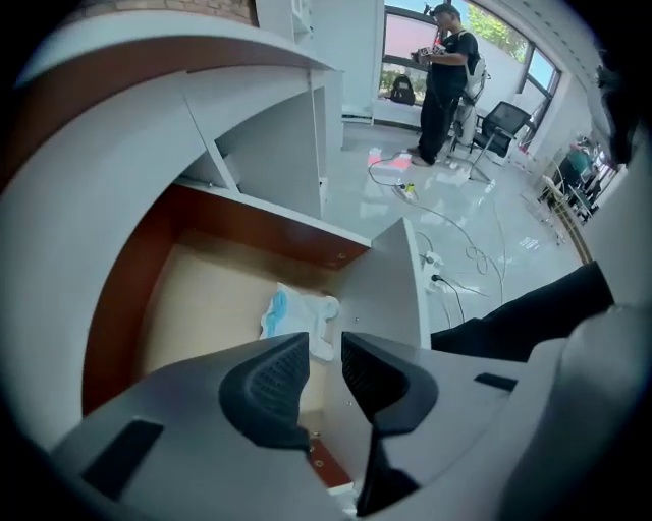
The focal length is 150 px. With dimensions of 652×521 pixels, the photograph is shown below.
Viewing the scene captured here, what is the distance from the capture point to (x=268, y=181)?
732 millimetres

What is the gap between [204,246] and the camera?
0.222m

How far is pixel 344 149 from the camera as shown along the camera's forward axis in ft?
4.785

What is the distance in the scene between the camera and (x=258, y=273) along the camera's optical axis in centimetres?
24.6

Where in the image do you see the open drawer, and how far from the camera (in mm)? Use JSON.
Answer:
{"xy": [274, 229], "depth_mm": 205}

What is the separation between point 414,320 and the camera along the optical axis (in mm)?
118

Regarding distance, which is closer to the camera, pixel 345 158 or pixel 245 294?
pixel 245 294

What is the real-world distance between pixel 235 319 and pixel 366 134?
2390 mm

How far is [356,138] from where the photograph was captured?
1606mm

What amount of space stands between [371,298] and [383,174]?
1.374 meters

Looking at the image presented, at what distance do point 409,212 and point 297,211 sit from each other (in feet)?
2.488

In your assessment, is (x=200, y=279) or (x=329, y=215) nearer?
(x=200, y=279)

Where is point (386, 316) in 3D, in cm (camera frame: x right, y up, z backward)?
(6.2, -5.9, -14.9)

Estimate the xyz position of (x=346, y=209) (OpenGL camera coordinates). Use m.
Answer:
(0.133, 0.349, -1.013)

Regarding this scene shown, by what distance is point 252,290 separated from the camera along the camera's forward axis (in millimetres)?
231

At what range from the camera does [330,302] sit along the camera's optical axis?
0.824ft

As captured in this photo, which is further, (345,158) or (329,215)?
(345,158)

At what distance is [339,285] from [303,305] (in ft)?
0.241
